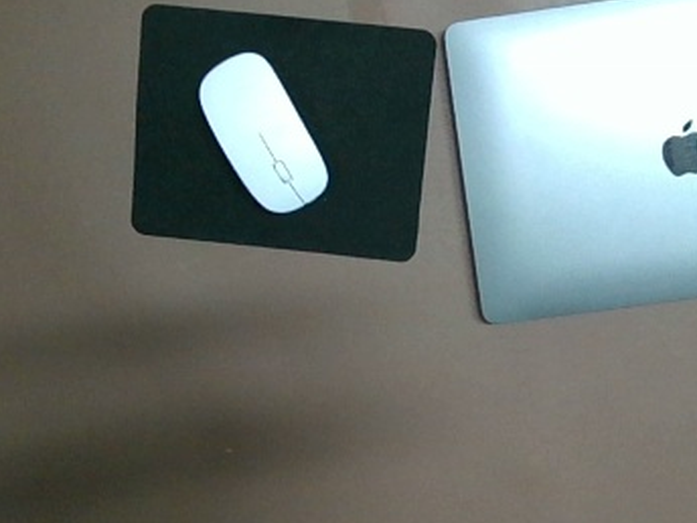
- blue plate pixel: blue plate not visible
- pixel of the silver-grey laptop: (683, 153)
